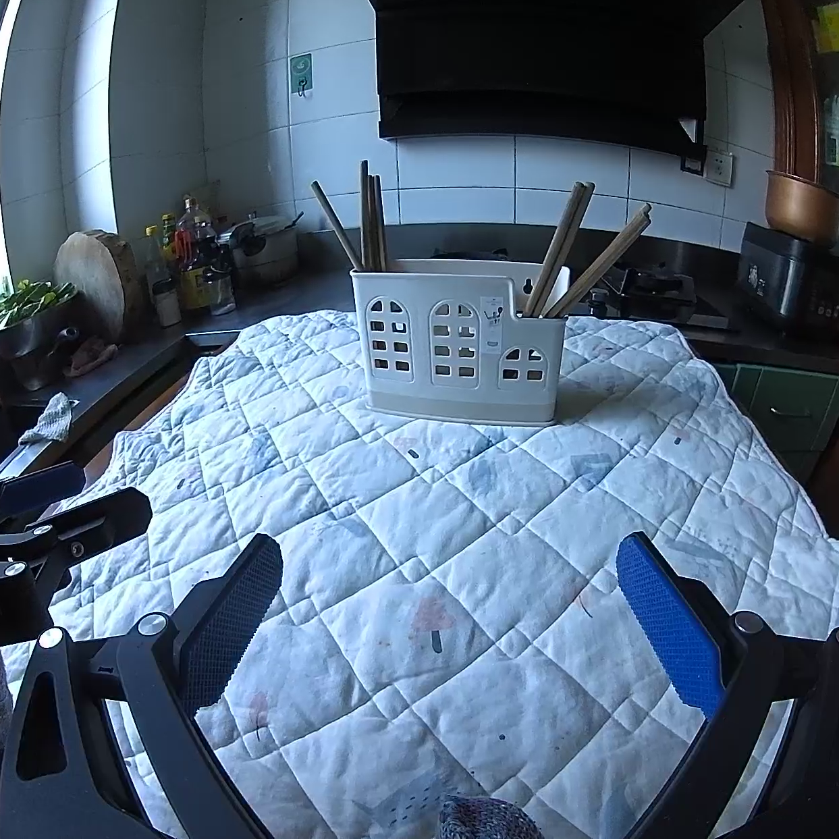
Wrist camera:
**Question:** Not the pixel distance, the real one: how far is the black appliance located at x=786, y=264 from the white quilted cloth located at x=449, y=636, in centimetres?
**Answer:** approximately 97.7 centimetres

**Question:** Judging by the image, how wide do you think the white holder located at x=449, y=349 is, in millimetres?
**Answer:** approximately 186 millimetres

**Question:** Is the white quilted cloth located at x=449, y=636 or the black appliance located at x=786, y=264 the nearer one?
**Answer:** the white quilted cloth

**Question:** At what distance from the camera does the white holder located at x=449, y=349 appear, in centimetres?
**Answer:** approximately 36.9 centimetres

